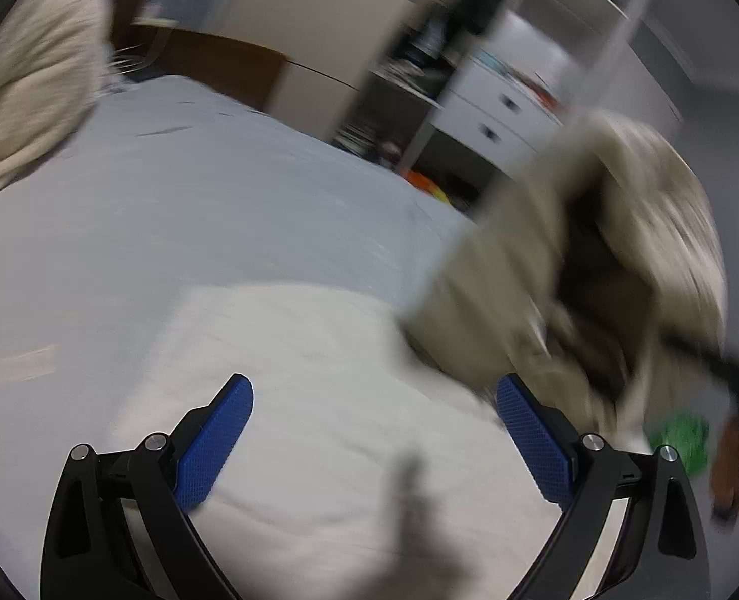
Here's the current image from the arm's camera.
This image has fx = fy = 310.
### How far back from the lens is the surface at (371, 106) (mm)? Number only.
1477

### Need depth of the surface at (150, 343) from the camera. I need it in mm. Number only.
166

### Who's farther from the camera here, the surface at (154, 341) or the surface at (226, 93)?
surface at (226, 93)

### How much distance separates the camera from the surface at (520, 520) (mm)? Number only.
168

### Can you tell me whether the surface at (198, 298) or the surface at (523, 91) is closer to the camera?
surface at (198, 298)

